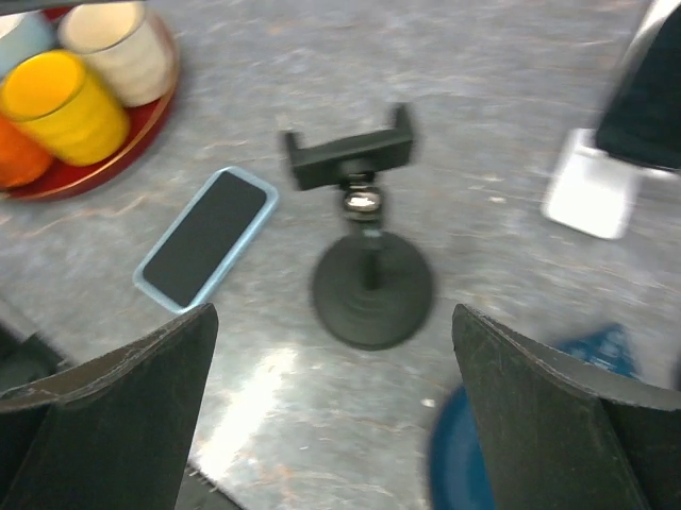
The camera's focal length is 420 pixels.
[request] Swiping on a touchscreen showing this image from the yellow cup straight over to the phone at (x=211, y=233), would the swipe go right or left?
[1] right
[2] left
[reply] [1] right
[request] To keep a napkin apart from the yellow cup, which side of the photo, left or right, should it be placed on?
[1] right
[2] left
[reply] [1] right
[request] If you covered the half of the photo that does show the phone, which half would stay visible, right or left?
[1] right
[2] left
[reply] [1] right
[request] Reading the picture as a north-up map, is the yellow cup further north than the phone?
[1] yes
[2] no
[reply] [1] yes
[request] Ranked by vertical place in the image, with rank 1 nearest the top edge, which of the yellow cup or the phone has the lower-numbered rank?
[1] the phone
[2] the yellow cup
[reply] [2] the yellow cup
